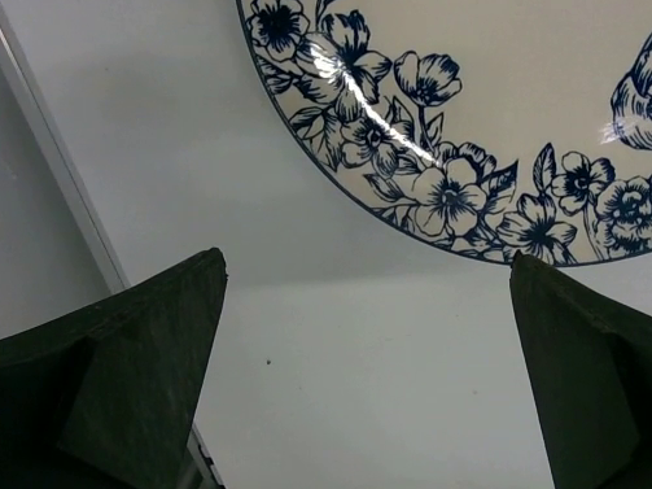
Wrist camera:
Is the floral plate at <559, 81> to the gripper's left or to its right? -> right
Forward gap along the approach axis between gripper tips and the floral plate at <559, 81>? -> 73 mm
